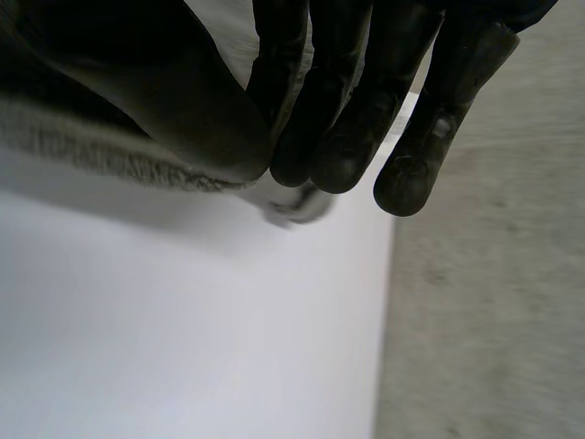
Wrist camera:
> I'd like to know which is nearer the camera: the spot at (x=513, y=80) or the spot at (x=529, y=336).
The spot at (x=529, y=336)
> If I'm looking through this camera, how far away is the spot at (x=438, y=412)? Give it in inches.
Roughly 19.1 in
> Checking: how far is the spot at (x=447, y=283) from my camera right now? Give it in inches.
Roughly 20.5 in
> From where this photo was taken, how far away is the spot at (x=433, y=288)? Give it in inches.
Roughly 20.8 in
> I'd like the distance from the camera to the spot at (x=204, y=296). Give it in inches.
Roughly 9.0 in
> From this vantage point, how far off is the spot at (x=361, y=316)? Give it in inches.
Roughly 18.7 in
